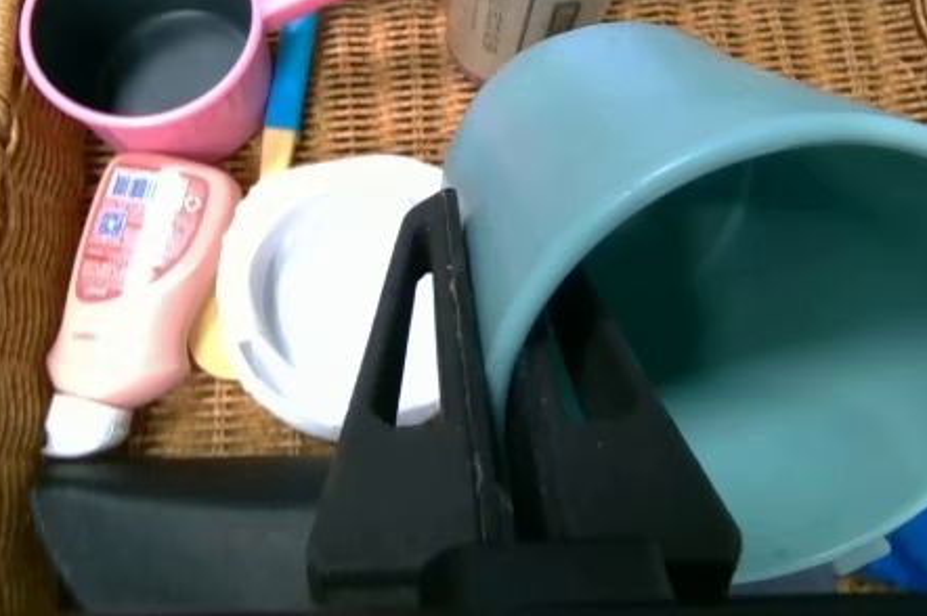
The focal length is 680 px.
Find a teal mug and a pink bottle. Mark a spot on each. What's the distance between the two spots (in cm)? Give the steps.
Teal mug: pixel (810, 344), depth: about 13.7 cm
Pink bottle: pixel (137, 281), depth: about 24.4 cm
Offset in the image plane: about 18.1 cm
Depth offset = 24.4 - 13.7 = 10.7 cm
Straight-line distance = sqrt(offset in the image plane^2 + depth offset^2) = sqrt(18.1^2 + 10.7^2) = 21.0 cm
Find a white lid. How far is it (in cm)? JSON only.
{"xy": [317, 290], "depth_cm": 24.5}
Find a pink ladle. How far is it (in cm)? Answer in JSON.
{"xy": [147, 32], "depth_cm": 29.3}
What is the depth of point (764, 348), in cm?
14.4
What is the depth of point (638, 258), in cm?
16.6
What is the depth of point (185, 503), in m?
0.216
